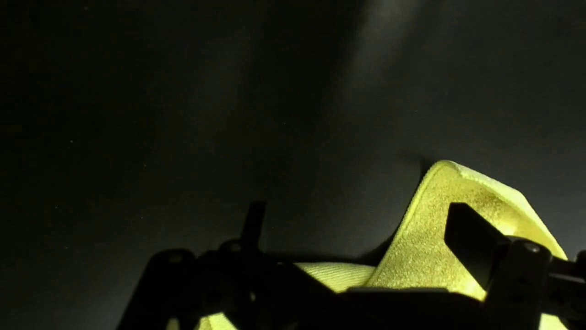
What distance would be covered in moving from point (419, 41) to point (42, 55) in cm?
29.8

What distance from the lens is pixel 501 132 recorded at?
11.19 inches

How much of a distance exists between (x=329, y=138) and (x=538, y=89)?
0.183m

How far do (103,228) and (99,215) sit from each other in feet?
0.037

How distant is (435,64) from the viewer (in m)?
0.280

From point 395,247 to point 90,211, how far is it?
245mm

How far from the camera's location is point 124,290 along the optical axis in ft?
0.871

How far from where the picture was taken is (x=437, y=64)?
280 millimetres

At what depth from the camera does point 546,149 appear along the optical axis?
28.6 centimetres

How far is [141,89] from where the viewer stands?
26.5 cm

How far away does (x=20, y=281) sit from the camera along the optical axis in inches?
10.23

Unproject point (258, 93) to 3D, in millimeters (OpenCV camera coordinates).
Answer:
(-29, -59, 272)

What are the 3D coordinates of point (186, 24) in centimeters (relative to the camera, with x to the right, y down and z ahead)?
(-8.6, -11.3, 26.8)

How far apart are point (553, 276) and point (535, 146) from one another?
22.0 cm

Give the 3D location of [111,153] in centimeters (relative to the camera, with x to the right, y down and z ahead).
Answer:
(-14.3, -1.0, 26.3)

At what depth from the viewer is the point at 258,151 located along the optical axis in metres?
0.273

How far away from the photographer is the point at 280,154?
0.274m

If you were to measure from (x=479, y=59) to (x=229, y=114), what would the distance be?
0.213 meters
